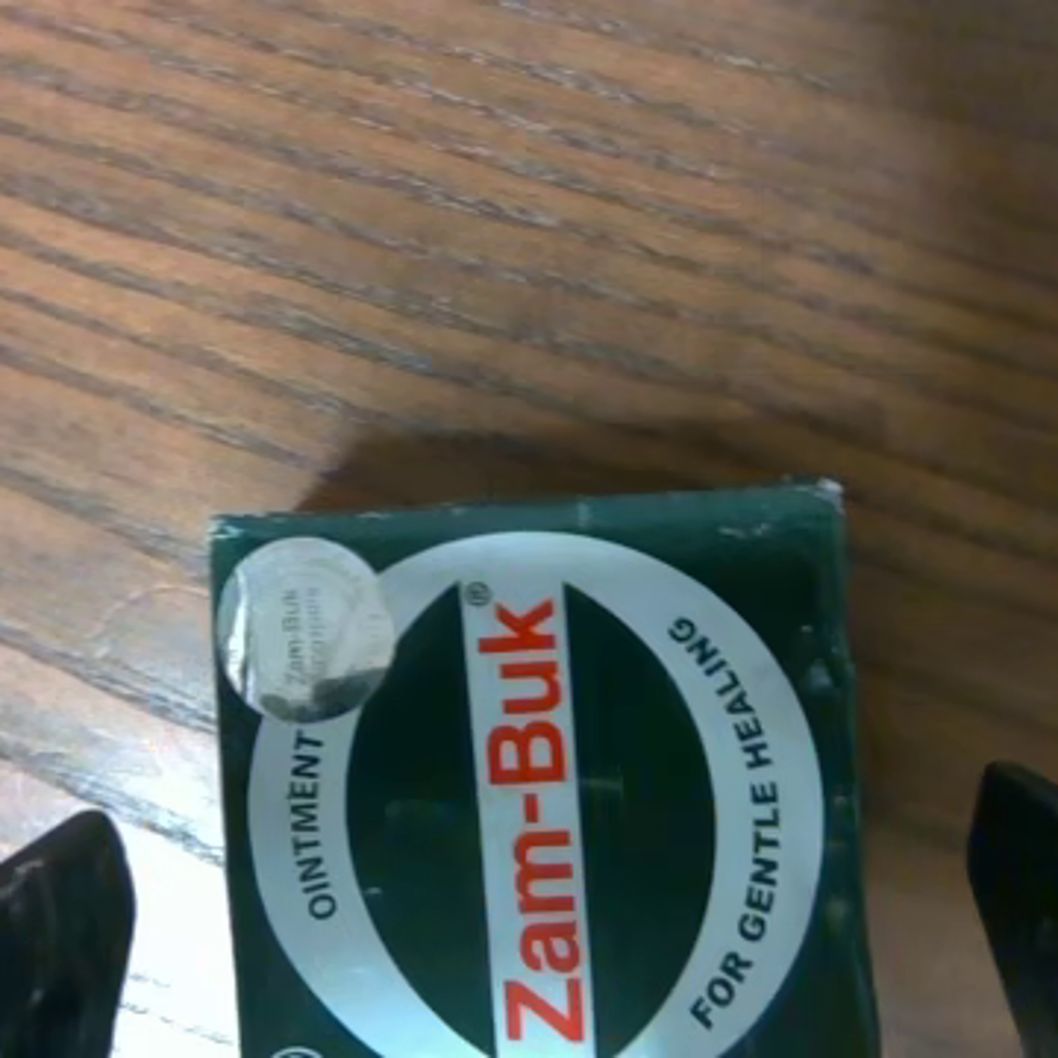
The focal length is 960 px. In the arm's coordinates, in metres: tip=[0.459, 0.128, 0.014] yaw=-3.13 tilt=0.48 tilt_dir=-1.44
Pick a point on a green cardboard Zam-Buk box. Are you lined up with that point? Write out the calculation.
Green cardboard Zam-Buk box: at (536, 686)
Spot straight below the gripper: (515, 875)
Offset right in the picture ~ 0.002 m
Offset up in the picture ~ 0.019 m
Picture right, in the arm's axes = (cos(yaw), sin(yaw)) = (cos(-3.13), sin(-3.13)) = (-1.000, -0.012)
Picture up, in the arm's axes = (-sin(yaw), cos(yaw)) = (0.012, -1.000)
Move = offset right * picture right + offset up * picture up = 0.002 * (-1.000, -0.012) + 0.019 * (0.012, -1.000) = (-0.002, -0.019) m
New position = tip + move = (0.459, 0.128) + (-0.002, -0.019) = (0.457, 0.109) m
Distance to move = sqrt((-0.002)**2 + (-0.019)**2) = 0.019 m
Lined up (within 0.02 m)? 0.019 < 0.02, so yes
